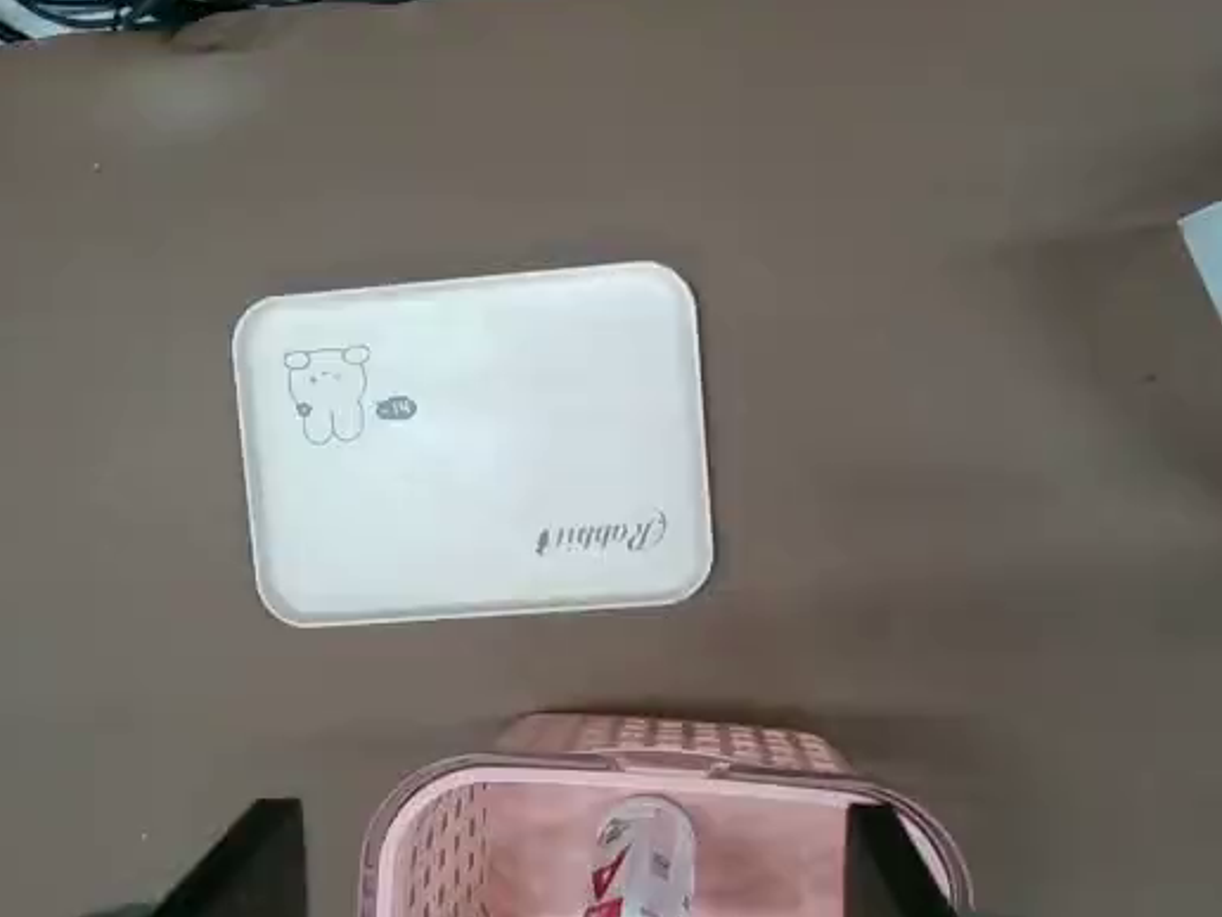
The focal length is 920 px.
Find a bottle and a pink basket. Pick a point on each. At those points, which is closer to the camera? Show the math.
Bottle: pixel (642, 849), depth ~ 52.7 cm
Pink basket: pixel (474, 854), depth ~ 59.2 cm
Comparison: 52.7 < 59.2
Closer: bottle
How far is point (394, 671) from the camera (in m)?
0.628
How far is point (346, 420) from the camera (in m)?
0.618
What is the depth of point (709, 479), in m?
0.604
